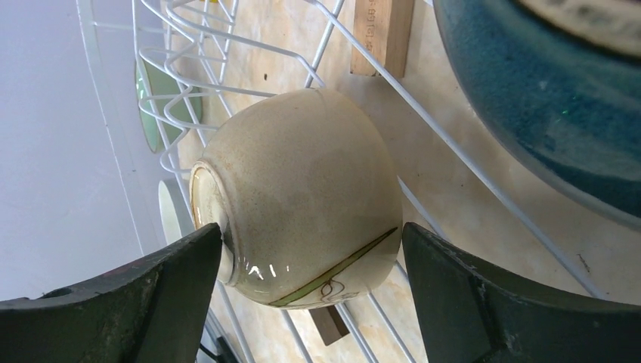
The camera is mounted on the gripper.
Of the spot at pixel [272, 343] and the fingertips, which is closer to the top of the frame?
The fingertips are nearer the top of the frame than the spot at pixel [272, 343].
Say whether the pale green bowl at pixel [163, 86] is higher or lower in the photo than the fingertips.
In the photo, the pale green bowl at pixel [163, 86] appears higher than the fingertips.
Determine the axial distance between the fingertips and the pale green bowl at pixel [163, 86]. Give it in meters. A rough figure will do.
Roughly 0.25 meters.
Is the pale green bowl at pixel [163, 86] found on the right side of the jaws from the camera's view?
No
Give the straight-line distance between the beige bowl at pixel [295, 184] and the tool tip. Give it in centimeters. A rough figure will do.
That's about 4 centimeters.
